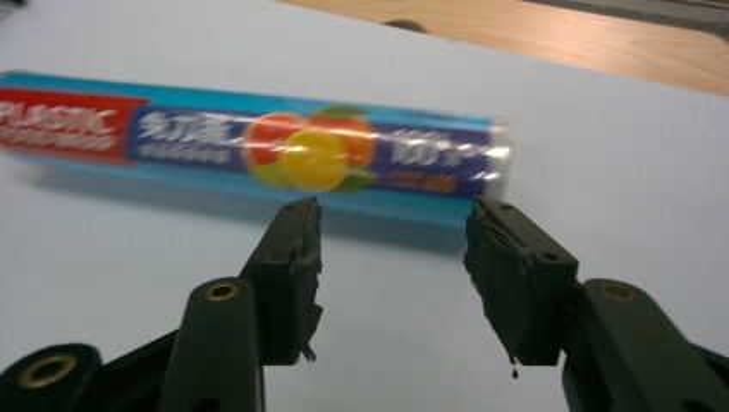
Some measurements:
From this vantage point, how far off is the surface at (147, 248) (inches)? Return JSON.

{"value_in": 8.9}

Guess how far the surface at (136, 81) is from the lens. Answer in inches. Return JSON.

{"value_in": 11.9}

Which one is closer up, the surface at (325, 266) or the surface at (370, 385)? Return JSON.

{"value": "surface at (370, 385)"}

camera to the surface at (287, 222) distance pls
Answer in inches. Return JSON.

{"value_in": 3.5}

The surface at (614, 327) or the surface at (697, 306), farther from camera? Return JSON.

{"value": "surface at (697, 306)"}

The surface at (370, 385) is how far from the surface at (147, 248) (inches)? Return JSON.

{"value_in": 6.1}

